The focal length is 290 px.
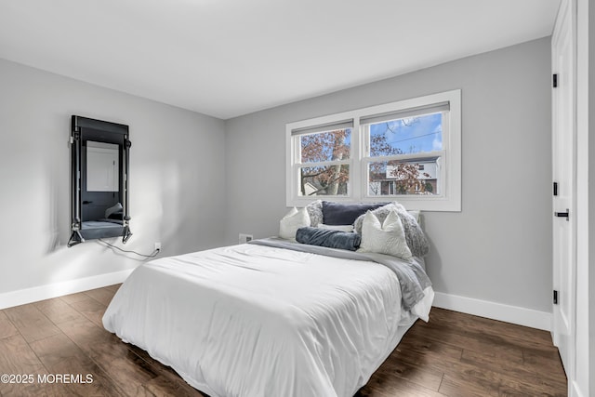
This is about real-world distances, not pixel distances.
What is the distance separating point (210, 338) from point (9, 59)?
339 centimetres

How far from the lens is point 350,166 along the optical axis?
3.53 meters

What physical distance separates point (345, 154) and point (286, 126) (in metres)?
1.00

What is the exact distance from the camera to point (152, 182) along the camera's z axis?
400 centimetres

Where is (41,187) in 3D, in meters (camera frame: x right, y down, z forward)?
(-2.67, -0.12, 3.04)

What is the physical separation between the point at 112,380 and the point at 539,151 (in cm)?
346

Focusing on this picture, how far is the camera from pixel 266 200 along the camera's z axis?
4.37m

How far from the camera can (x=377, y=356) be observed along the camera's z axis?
168 cm

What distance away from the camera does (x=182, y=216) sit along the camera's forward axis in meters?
4.38

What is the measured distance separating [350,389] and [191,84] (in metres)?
3.38

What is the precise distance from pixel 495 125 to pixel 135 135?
13.3ft

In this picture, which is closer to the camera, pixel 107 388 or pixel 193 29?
pixel 107 388

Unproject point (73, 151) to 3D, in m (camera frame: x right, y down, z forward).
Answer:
(-2.47, -0.52, 3.23)

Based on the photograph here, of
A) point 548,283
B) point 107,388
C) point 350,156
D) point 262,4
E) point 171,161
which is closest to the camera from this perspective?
point 107,388

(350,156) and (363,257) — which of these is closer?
(363,257)

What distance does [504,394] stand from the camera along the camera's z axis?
1595 millimetres

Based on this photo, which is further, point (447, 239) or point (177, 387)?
point (447, 239)

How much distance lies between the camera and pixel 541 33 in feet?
7.73

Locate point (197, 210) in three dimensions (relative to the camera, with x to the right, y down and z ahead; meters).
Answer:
(-1.57, 0.19, 4.59)

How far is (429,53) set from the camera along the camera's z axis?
8.77 feet

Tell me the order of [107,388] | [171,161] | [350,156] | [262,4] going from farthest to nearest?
[171,161], [350,156], [262,4], [107,388]

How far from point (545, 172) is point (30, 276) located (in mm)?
4914

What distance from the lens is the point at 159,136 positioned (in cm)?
407
